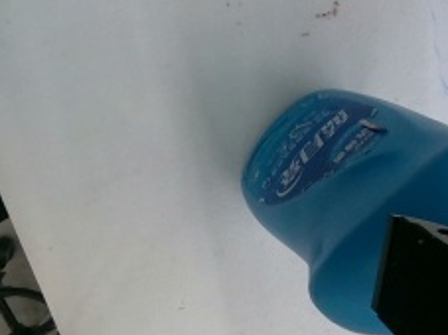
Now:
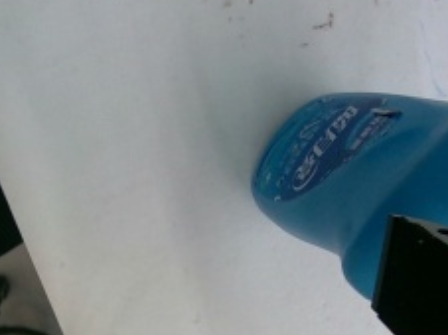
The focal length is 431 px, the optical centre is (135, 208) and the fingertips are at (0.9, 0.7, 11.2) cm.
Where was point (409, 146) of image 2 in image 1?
[388, 172]
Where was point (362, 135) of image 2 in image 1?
[347, 148]
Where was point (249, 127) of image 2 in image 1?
[243, 118]
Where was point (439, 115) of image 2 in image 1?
[422, 140]
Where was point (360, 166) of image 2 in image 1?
[339, 183]
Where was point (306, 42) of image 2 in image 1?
[308, 31]
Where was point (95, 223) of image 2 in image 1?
[83, 210]
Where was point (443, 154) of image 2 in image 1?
[417, 189]
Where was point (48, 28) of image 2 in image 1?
[36, 10]
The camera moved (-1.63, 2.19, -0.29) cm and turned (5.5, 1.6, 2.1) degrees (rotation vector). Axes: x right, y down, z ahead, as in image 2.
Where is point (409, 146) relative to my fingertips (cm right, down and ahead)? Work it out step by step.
Match in image 1: (388, 172)
Lens distortion: small
Without the rotation = (388, 172) rotated by (-5.5, -1.6, -2.1) degrees = (370, 205)
Parallax in y = 205 - 146 = 59 px
Pixels from centre = 205 - 208 = -3 px
Depth = (focal length × move down - pixels from centre × move ahead) / parallax = (431 × 2.19 - (-3) × (-0.29)) / 59 = (943.89 - 0.87) / 59 = 943.02 / 59 = 16.0 cm
Right of the camera = (x - centre x) × depth / focal length = (409 - 135) × 16.0 / 431 = 10.2 cm
Down from the camera = (y - centre y) × depth / focal length = (146 - 208) × 16.0 / 431 = -2.3 cm
From the fingertips = (right, down, depth) - fingertips = (10.2, -2.3, 16.0) - (0.9, 0.7, 11.2) = (9.3, -3.0, 4.8) cm
Would the fingertips close on that exact spot? no
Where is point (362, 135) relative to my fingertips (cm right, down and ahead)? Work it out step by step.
Match in image 1: (347, 148)
Lens distortion: small
Without the rotation = (347, 148) rotated by (-5.5, -1.6, -2.1) degrees = (329, 183)
Parallax in y = 183 - 135 = 48 px
Pixels from centre = 183 - 208 = -25 px
Depth = (focal length × move down - pixels from centre × move ahead) / parallax = (431 × 2.19 - (-25) × (-0.29)) / 48 = (943.89 - 7.25) / 48 = 936.64 / 48 = 19.5 cm
Right of the camera = (x - centre x) × depth / focal length = (362 - 135) × 19.5 / 431 = 10.3 cm
Down from the camera = (y - centre y) × depth / focal length = (135 - 208) × 19.5 / 431 = -3.3 cm
From the fingertips = (right, down, depth) - fingertips = (10.3, -3.3, 19.5) - (0.9, 0.7, 11.2) = (9.4, -4.0, 8.3) cm
Would the fingertips close on that exact spot? no
